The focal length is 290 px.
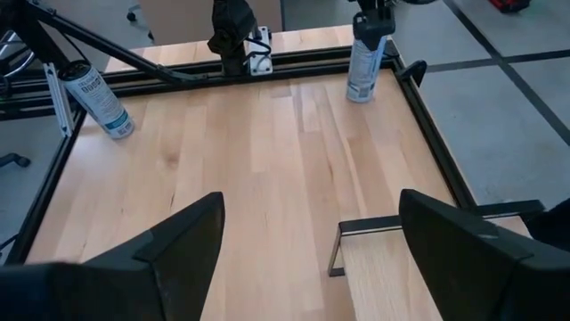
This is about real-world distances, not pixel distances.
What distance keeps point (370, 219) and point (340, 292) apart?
18.4 cm

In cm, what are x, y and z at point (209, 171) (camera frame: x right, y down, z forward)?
(-13.7, 2.2, 54.3)

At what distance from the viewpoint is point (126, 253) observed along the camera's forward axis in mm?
61

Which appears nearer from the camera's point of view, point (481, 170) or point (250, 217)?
point (250, 217)

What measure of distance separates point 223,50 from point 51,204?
0.439 meters

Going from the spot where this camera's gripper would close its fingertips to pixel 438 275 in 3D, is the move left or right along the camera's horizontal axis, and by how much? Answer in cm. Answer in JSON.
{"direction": "right", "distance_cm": 3.5}

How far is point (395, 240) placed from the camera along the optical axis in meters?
0.303

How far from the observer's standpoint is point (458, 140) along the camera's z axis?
152.6 centimetres

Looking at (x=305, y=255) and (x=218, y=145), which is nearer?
(x=305, y=255)

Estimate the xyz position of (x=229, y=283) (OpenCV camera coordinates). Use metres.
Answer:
(-0.079, 0.183, 0.427)

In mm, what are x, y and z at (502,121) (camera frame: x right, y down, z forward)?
(1206, -208, 1578)

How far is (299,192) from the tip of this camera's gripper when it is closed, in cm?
39.9

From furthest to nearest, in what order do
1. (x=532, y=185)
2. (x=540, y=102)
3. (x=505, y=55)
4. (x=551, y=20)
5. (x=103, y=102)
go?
(x=551, y=20) → (x=505, y=55) → (x=540, y=102) → (x=532, y=185) → (x=103, y=102)

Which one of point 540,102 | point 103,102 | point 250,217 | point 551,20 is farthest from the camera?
point 551,20

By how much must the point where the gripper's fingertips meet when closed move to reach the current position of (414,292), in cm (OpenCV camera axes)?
(11.5, 10.7, 16.5)

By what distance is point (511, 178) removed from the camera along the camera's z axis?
4.521 feet

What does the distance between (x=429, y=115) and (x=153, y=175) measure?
0.547 meters

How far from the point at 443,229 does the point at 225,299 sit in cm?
40.0

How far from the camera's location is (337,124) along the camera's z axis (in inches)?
23.23

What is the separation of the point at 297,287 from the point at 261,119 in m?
0.336

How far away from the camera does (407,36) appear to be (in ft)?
6.853

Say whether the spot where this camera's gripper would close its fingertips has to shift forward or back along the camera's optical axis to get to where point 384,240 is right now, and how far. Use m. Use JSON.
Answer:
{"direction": "forward", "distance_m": 0.195}

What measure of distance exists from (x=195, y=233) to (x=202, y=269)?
0.013m

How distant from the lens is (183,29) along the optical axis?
1.520m

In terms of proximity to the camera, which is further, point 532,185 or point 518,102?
point 518,102

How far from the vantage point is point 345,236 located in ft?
1.012

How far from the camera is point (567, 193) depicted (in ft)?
4.327
